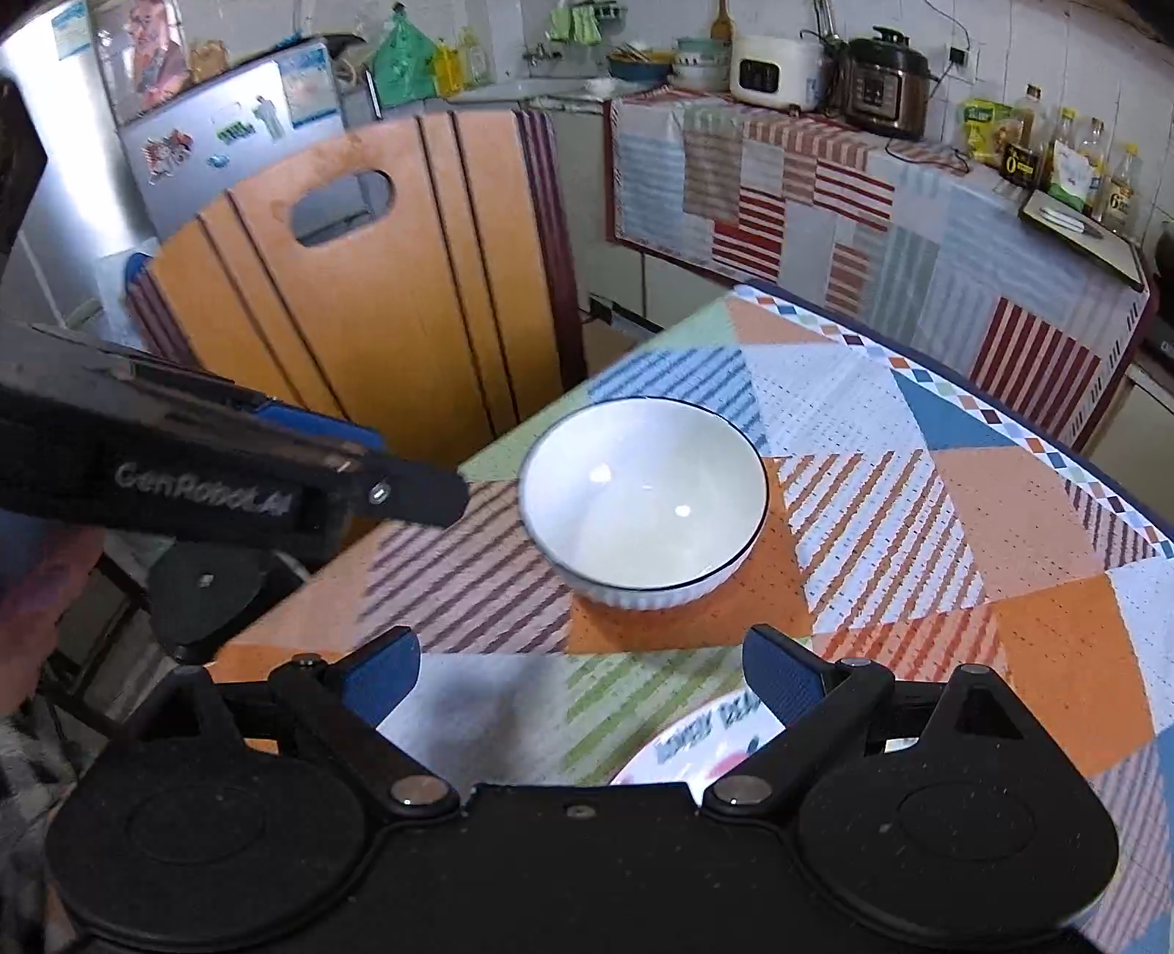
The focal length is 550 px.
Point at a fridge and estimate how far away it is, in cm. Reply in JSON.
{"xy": [271, 107], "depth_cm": 69.4}
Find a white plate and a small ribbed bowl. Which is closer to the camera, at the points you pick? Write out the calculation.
White plate: at (731, 726), depth ≈ 19.0 cm
Small ribbed bowl: at (642, 498), depth ≈ 29.3 cm
Depths: 19.0 < 29.3
Answer: white plate
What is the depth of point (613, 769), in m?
0.228
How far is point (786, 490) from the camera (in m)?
0.316
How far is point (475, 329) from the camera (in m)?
0.504
